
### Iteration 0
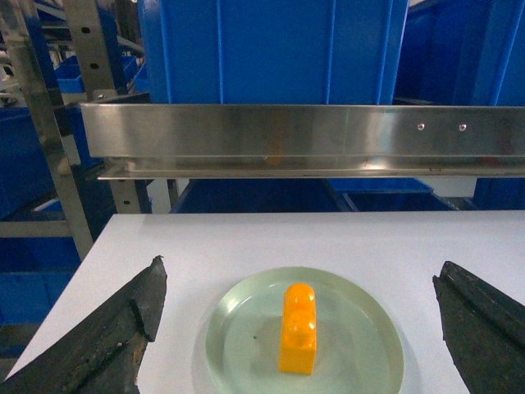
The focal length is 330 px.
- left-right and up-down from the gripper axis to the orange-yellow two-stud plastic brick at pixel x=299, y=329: Right by 1.9cm, then down by 16.1cm.

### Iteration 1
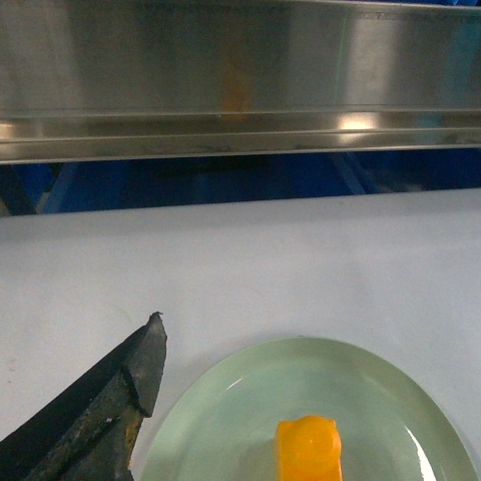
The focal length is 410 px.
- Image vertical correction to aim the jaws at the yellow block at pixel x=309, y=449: Down.

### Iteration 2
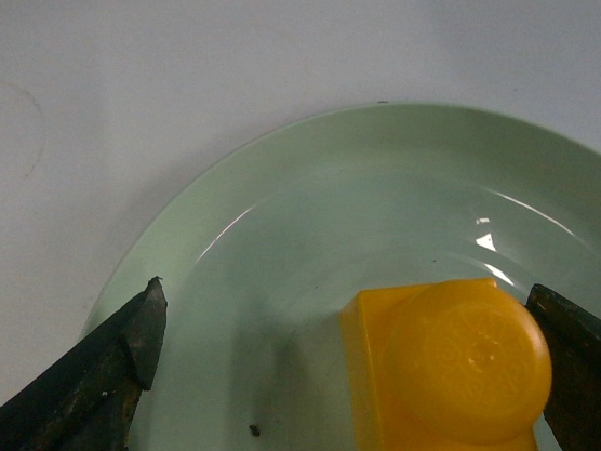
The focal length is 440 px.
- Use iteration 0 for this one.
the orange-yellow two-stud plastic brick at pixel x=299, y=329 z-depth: 27.7cm.
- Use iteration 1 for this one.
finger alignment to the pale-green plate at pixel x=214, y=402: Left by 5.4cm, then down by 13.4cm.
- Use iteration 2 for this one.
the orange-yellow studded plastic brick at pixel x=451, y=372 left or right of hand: Right.
